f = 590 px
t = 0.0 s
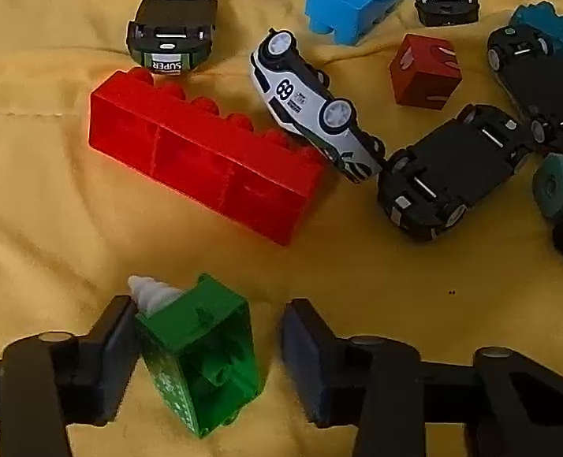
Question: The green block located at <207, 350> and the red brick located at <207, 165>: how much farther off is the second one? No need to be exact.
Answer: 41 mm, approximately.

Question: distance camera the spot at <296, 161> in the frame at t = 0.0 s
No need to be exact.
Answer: Looks like 171 mm.

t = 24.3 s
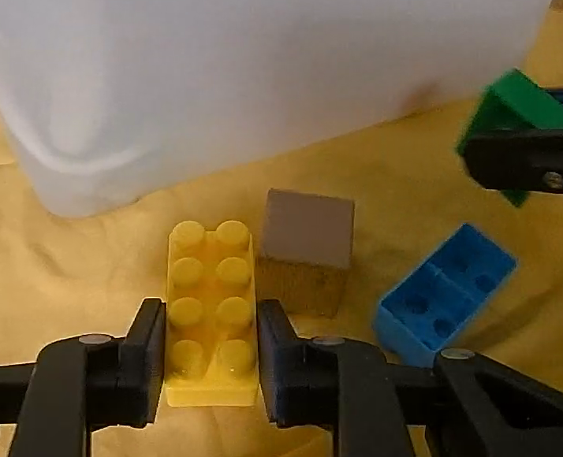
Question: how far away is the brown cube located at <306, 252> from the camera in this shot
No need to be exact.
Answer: Depth: 177 mm.

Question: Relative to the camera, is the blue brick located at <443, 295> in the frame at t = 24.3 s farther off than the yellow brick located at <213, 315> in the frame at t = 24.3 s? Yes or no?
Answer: yes

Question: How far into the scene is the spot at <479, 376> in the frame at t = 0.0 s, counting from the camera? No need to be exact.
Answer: I'd say 93 mm.

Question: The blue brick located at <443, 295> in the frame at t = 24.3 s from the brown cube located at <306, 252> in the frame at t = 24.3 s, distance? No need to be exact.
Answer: Close to 47 mm.

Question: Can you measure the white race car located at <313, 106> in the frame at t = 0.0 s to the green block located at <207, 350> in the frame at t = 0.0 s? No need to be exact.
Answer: Best guess: 88 mm.

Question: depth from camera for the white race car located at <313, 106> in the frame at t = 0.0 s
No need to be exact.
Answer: Depth: 184 mm.

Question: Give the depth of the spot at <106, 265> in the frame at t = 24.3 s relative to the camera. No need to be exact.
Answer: Around 205 mm.

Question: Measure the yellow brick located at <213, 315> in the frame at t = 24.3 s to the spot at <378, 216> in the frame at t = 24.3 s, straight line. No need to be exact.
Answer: They're about 96 mm apart.

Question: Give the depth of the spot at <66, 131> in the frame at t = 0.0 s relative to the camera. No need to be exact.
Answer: It's 190 mm away.

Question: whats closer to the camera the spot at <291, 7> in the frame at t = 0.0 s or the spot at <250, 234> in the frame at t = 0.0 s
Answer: Should be the spot at <250, 234> in the frame at t = 0.0 s.

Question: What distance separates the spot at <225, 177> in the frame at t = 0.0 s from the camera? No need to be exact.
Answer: The camera is 173 mm from the spot at <225, 177> in the frame at t = 0.0 s.

